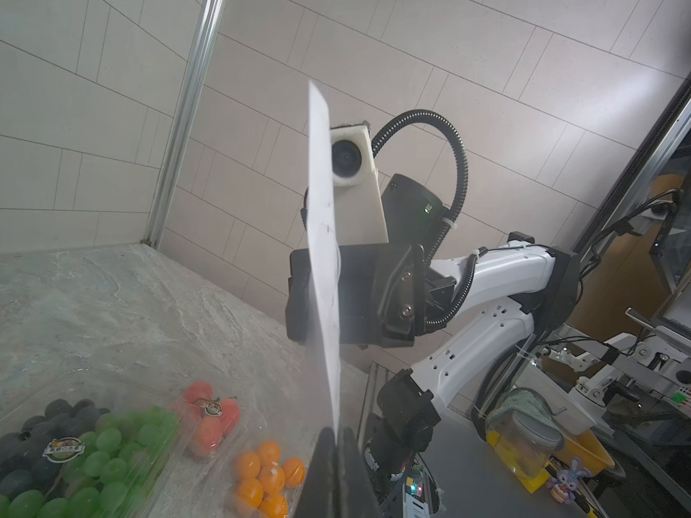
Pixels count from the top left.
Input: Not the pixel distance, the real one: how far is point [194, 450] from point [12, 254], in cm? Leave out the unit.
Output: 53.9
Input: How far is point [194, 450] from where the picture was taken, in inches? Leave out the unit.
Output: 12.9
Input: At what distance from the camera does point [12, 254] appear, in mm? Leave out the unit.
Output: 525
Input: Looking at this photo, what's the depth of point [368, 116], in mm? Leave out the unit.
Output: 687
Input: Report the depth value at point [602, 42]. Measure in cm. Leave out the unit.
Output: 59.2
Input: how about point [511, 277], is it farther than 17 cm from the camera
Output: Yes
